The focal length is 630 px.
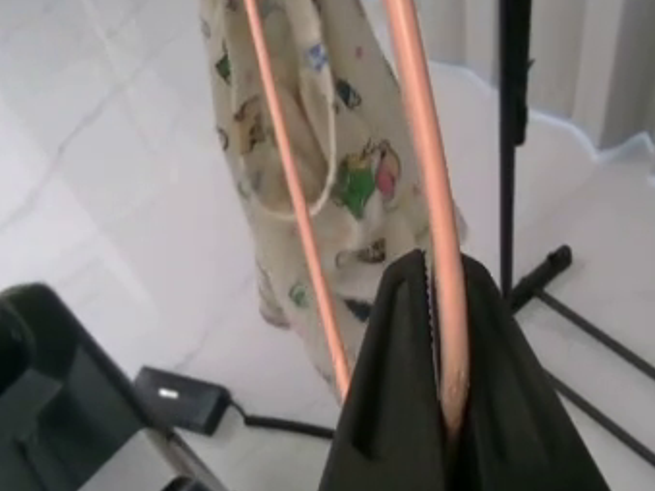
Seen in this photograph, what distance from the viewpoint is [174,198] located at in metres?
1.71

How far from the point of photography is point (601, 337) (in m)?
1.19

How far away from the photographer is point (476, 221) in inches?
57.29

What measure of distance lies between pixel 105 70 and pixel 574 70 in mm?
1516

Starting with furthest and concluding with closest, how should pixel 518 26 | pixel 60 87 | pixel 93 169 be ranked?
pixel 60 87
pixel 93 169
pixel 518 26

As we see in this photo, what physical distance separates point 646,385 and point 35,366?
105.1 cm

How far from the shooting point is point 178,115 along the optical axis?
1947mm

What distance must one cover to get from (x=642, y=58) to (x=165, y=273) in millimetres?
1189

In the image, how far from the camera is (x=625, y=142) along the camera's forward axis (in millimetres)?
1482

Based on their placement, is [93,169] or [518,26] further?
[93,169]

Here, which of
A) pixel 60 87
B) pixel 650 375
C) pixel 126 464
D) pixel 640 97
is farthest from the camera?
pixel 60 87

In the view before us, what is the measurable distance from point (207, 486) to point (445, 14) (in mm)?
1562

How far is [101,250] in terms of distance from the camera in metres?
1.63

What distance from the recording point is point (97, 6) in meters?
2.49

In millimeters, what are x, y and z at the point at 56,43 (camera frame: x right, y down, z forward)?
(-962, -721, 2363)

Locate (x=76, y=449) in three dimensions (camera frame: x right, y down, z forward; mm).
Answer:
(-180, 148, 457)

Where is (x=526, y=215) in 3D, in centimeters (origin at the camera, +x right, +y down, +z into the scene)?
(47.3, -7.1, 144.8)

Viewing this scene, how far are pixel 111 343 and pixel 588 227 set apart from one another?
1.11 meters

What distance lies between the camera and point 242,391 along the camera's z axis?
1.28 meters

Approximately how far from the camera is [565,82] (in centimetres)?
151.7

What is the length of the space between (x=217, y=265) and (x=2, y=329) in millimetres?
1025

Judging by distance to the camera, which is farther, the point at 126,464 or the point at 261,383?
the point at 261,383

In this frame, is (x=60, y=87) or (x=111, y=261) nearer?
(x=111, y=261)
